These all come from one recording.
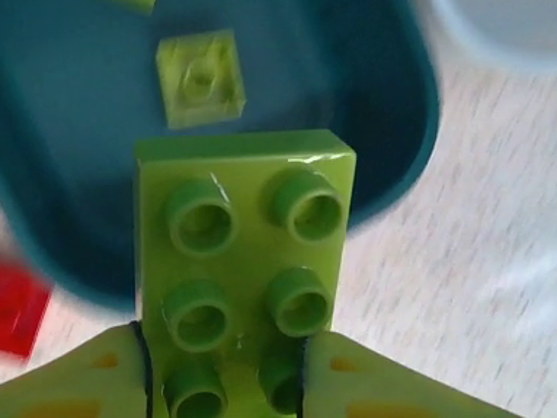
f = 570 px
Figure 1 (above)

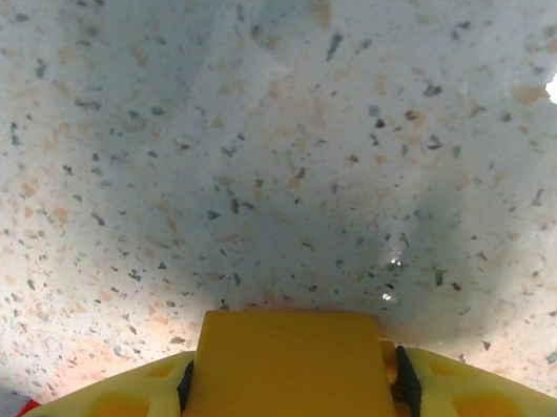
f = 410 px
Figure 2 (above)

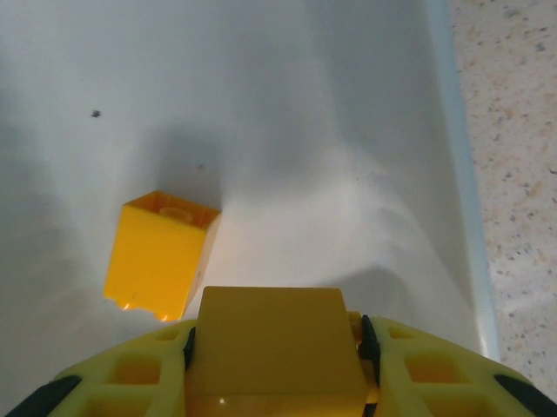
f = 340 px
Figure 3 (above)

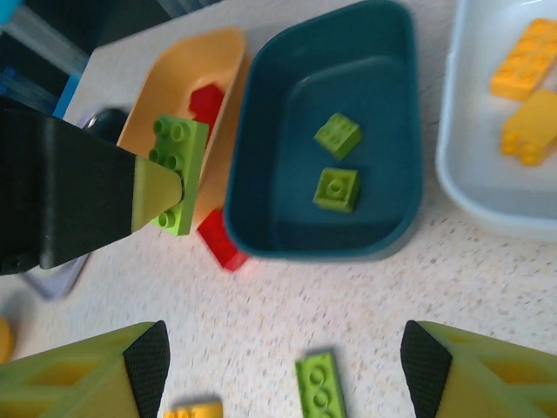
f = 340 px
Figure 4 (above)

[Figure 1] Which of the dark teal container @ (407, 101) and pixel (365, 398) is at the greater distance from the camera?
the dark teal container @ (407, 101)

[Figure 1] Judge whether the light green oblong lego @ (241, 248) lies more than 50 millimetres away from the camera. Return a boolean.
true

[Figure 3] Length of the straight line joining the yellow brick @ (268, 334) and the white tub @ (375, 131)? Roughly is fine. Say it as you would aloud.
one hundred millimetres

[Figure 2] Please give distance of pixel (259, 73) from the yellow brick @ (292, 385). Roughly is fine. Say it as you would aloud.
fifty-eight millimetres

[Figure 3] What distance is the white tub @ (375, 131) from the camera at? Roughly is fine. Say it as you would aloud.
one hundred forty-four millimetres

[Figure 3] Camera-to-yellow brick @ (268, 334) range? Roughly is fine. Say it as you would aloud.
seventy-seven millimetres

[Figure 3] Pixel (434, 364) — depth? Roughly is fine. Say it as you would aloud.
sixty-six millimetres

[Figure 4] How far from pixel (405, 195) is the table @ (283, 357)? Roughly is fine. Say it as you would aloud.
one hundred seventy-six millimetres

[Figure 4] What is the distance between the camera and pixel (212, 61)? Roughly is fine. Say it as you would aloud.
four hundred fifty-seven millimetres

